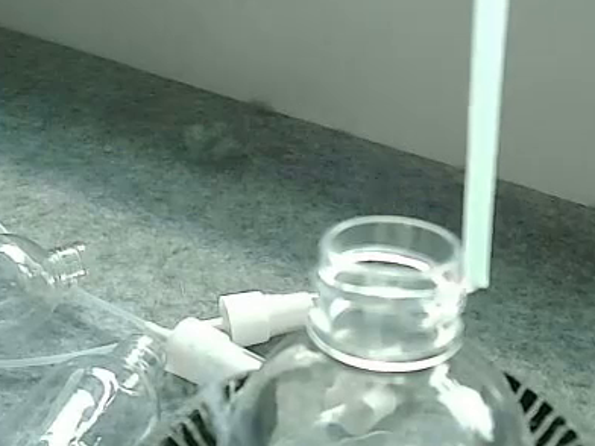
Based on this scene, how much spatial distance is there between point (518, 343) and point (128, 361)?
0.173 metres

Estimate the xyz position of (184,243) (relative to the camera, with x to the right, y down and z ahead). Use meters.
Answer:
(-0.057, 0.011, 0.356)

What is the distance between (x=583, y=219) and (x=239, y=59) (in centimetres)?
26.1

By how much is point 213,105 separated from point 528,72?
220mm

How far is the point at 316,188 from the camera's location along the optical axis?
41.4 cm

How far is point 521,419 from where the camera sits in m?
0.101

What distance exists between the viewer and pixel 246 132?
18.51 inches

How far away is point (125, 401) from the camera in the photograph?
0.265 m

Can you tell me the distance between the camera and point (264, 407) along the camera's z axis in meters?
0.108

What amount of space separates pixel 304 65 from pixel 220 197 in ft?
0.441

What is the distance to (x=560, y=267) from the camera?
1.199ft

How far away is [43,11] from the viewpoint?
0.560 metres

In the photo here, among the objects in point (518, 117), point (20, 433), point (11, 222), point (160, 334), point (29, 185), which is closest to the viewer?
point (20, 433)

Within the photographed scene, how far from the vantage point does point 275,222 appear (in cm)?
38.0

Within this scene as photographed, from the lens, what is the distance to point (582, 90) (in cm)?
40.2

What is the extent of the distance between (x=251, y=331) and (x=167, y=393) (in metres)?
0.040

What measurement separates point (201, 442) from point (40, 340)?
0.676 feet

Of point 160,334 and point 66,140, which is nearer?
point 160,334

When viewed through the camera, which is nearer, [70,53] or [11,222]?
[11,222]

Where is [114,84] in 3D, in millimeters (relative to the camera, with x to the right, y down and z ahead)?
(-131, -100, 515)

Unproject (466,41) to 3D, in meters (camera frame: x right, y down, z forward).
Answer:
(0.104, -0.112, 0.420)

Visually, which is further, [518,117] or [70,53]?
[70,53]

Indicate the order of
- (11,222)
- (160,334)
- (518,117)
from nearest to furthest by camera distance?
(160,334) → (11,222) → (518,117)
